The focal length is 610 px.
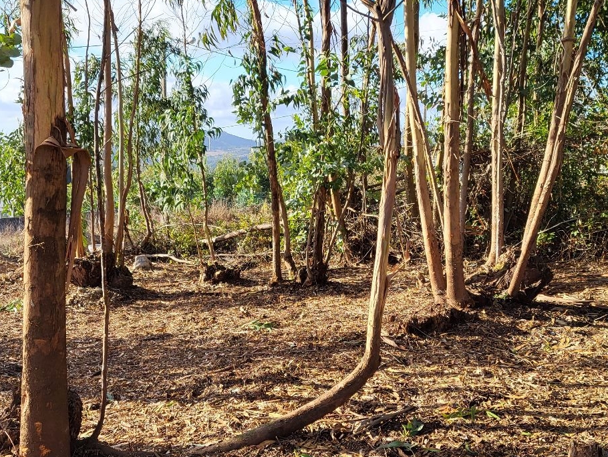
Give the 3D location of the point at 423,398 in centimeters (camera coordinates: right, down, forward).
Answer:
(70, 100, 357)

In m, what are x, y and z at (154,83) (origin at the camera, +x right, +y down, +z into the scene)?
(-2.21, -2.11, 9.01)

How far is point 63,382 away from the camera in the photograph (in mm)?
2343

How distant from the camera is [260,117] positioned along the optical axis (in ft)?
21.4

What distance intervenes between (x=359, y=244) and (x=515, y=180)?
7.24 feet

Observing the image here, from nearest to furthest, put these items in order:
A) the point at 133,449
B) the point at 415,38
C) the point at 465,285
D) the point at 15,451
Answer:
the point at 15,451, the point at 133,449, the point at 415,38, the point at 465,285

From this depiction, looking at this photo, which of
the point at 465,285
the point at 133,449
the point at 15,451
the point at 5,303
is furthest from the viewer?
the point at 5,303

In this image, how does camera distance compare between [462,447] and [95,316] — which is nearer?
[462,447]

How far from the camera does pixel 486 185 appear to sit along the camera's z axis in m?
8.34

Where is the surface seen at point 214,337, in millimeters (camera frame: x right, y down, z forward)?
(-772, 944, 5213)

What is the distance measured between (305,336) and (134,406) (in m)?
1.80

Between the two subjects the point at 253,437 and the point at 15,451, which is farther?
the point at 253,437

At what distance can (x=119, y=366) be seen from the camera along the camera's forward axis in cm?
451

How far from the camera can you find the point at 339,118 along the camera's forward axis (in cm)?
628

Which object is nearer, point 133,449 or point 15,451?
point 15,451

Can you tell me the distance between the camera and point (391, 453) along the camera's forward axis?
286 centimetres

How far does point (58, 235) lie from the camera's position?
7.47 ft

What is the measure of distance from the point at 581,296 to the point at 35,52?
535 centimetres

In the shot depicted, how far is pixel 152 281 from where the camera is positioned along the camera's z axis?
818cm

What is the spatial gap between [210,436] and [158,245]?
759 centimetres

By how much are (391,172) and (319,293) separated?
4021 mm

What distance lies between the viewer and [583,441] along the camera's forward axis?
115 inches

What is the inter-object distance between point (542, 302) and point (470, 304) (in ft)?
2.35
